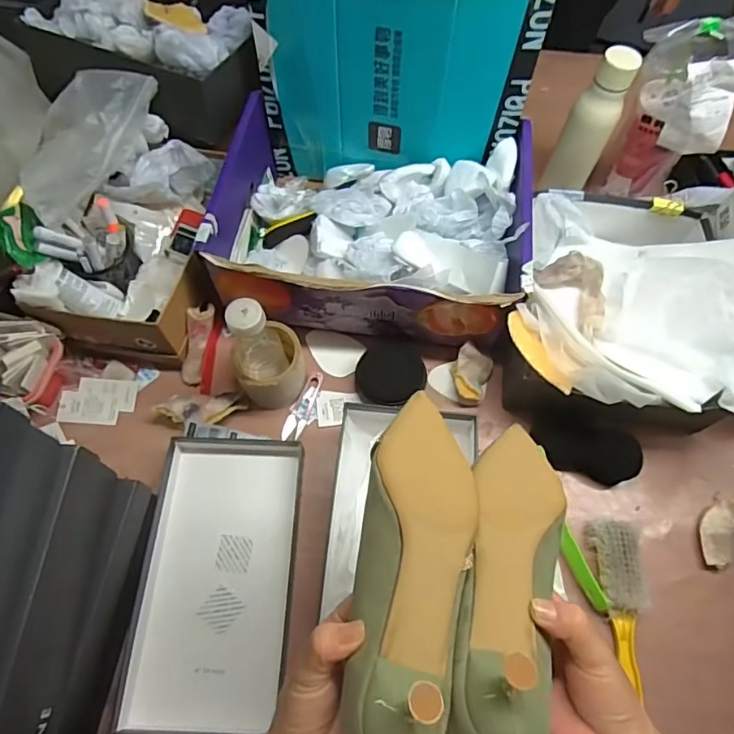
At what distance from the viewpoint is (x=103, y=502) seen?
526 millimetres

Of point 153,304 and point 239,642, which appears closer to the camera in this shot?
point 239,642

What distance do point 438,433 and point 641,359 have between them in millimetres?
377

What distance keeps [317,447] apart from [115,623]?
0.287 meters

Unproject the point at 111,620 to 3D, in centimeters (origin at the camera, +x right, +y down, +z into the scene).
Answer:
(-26.3, 26.2, 52.8)

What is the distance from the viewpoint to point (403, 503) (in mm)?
340

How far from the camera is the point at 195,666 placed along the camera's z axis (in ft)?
1.796

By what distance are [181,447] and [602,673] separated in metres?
0.519

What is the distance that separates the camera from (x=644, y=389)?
1.866ft

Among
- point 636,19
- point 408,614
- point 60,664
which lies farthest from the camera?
point 636,19

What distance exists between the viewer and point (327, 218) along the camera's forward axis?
0.720 metres

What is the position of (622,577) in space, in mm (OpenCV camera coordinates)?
(279, 231, 560)

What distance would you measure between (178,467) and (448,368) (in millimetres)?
374

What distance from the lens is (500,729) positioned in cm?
28.4

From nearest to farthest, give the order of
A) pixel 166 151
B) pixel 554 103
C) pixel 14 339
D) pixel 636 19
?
pixel 14 339, pixel 166 151, pixel 554 103, pixel 636 19

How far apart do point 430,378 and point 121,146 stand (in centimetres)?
50.1

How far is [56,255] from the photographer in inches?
24.94

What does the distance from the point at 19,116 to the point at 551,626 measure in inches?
31.62

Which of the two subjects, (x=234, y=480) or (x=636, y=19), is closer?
(x=234, y=480)

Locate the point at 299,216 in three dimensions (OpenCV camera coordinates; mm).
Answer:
(-97, -215, 729)

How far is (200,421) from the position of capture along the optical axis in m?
0.646

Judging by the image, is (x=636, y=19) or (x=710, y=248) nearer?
(x=710, y=248)

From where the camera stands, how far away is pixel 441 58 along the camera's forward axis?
62.1 cm
